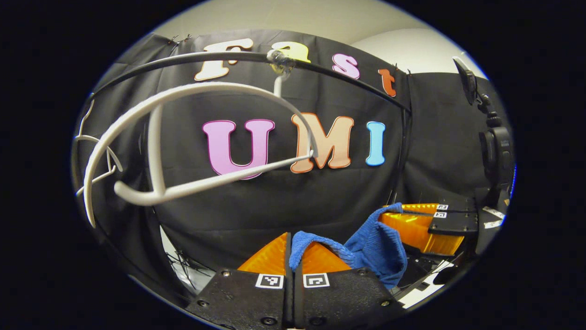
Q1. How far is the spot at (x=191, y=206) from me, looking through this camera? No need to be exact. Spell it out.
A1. fifty-four centimetres

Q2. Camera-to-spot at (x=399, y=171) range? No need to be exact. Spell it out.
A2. sixty-six centimetres

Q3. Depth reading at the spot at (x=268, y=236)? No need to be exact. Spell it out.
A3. sixty-eight centimetres

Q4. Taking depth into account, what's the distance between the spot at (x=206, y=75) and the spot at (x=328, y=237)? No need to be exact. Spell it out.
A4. one hundred fifteen centimetres

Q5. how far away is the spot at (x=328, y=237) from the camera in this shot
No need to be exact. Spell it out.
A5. seventy-five centimetres

